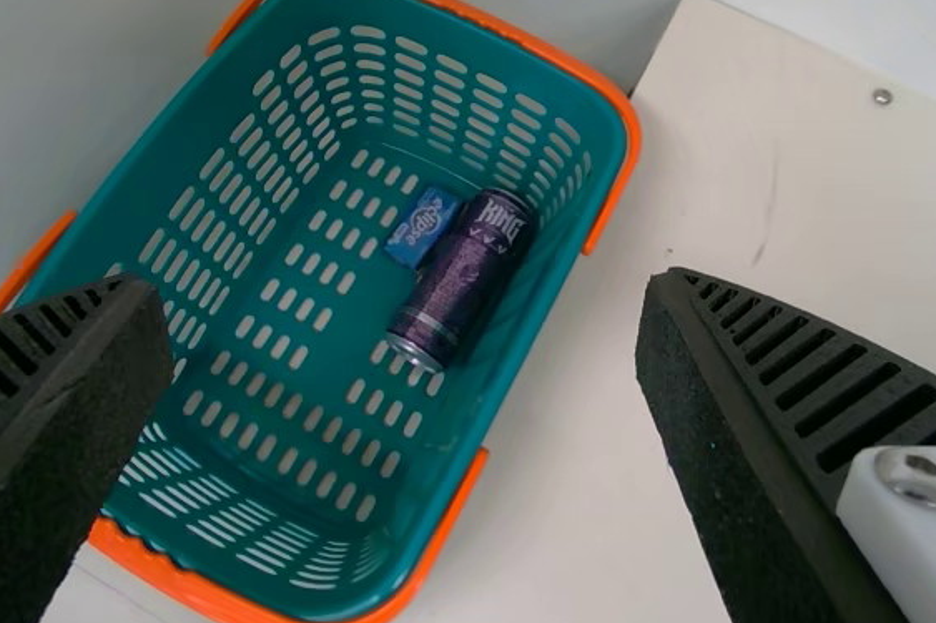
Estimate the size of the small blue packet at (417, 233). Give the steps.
True size ≈ 7.9 cm
Endpoints: (399, 262), (447, 190)
Apparent size = √((447 − 399)² + (262 − 190)²) = 87 px
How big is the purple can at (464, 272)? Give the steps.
True size ≈ 16.0 cm
Endpoints: (406, 356), (517, 198)
Apparent size = √((517 − 406)² + (356 − 198)²) = 193 px
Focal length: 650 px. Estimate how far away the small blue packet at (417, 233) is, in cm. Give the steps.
Depth = focal length × true size / apparent size = 650 × 7.9 / 87 = 59.0 cm
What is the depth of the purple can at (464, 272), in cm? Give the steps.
Depth = focal length × true size / apparent size = 650 × 16.0 / 193 = 53.9 cm
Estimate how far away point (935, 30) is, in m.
0.445
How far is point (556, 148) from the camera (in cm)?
49.9
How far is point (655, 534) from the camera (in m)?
0.379
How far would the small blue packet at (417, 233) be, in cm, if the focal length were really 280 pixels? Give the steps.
Depth = focal length × true size / apparent size = 280 × 7.9 / 87 = 25.4 cm
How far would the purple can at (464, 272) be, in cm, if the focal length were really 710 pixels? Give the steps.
Depth = focal length × true size / apparent size = 710 × 16.0 / 193 = 58.9 cm
